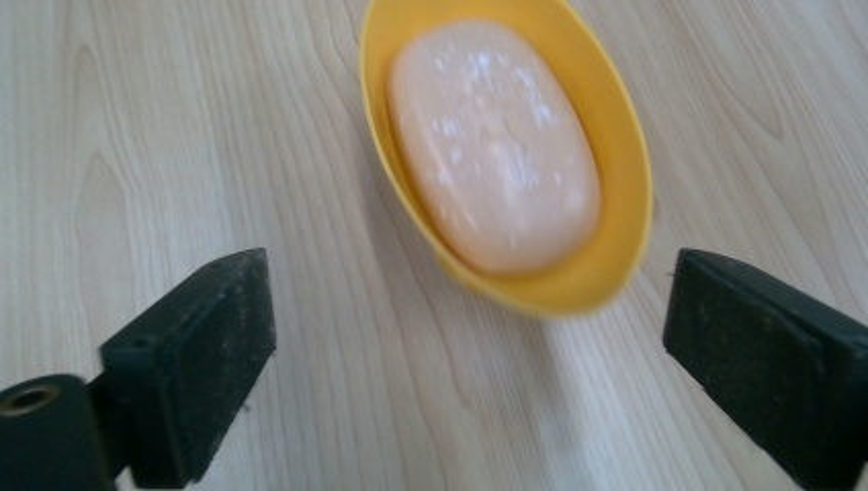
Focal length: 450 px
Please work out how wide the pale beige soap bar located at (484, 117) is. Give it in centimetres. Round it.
5
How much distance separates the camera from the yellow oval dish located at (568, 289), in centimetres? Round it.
13
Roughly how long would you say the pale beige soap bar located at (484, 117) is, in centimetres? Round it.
9
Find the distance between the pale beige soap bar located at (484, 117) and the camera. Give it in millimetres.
138
